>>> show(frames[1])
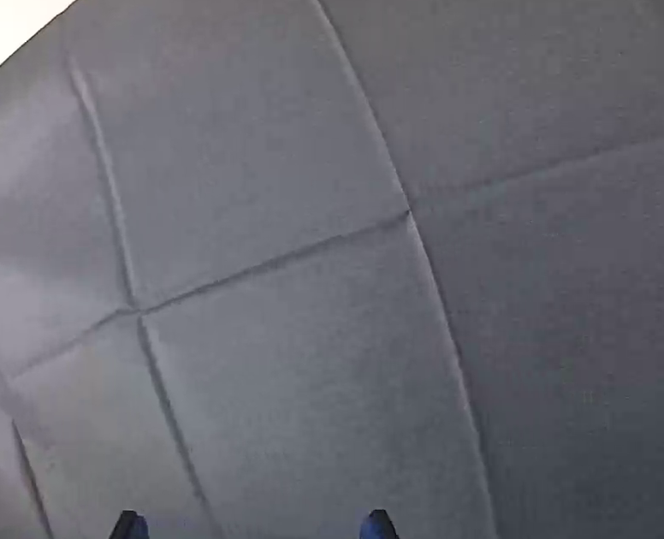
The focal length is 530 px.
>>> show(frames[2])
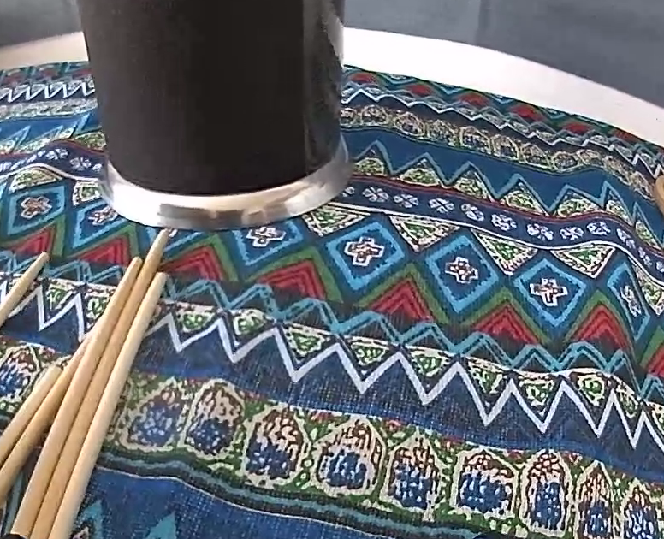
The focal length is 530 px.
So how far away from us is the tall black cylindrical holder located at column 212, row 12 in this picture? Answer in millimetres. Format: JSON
{"value_mm": 160}
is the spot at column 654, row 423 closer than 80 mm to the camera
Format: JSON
{"value": false}
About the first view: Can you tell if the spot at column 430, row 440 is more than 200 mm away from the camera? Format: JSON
{"value": true}
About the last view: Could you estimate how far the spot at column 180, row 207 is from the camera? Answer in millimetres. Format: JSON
{"value_mm": 205}
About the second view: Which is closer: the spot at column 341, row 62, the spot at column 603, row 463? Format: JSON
{"value": "spot at column 603, row 463"}
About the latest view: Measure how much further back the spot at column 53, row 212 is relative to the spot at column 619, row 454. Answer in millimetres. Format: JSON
{"value_mm": 79}
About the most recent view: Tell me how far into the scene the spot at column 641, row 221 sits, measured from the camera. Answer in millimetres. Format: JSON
{"value_mm": 243}
